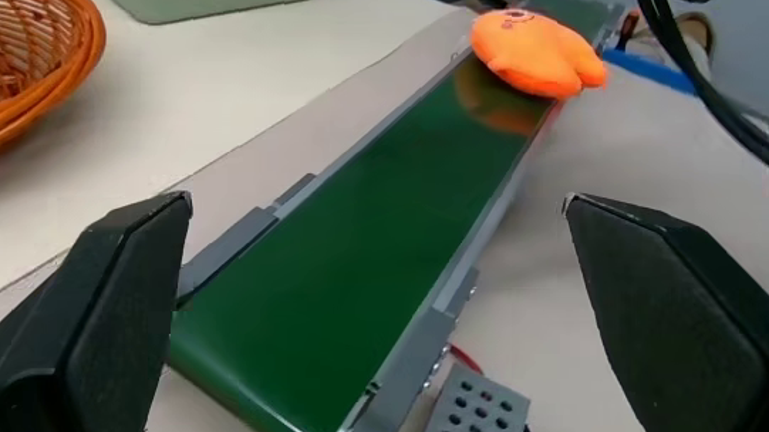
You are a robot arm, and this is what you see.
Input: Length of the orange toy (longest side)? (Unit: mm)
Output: 105 mm
